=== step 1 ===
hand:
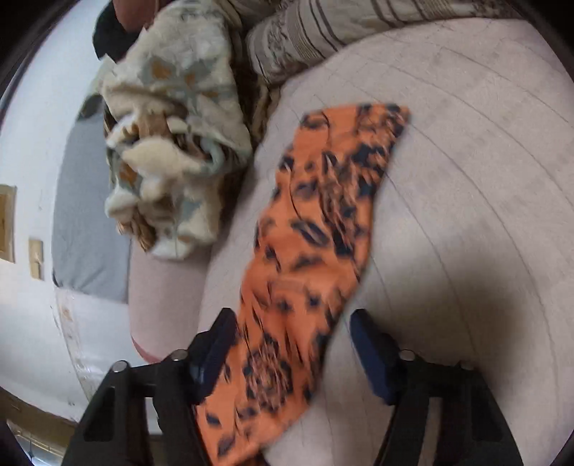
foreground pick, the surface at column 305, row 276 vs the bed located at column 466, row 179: the bed located at column 466, row 179
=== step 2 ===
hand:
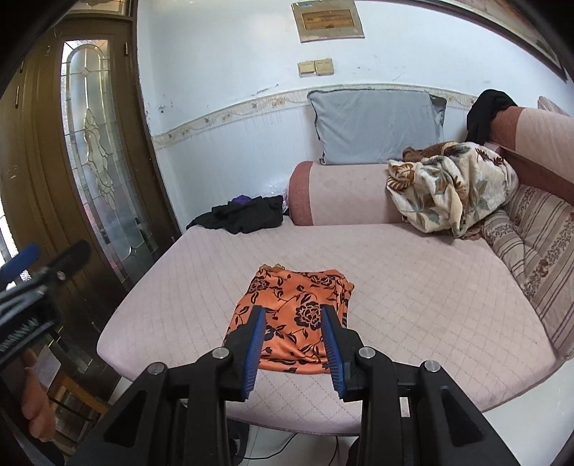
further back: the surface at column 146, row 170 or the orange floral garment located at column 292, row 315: the surface at column 146, row 170
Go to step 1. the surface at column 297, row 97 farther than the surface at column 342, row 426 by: 8.8 centimeters
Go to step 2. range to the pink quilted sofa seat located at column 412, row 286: 49.3 centimeters
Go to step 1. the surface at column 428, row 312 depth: 7.6 centimeters
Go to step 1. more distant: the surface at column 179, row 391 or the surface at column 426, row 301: the surface at column 426, row 301
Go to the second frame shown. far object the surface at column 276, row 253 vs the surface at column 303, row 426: the surface at column 276, row 253
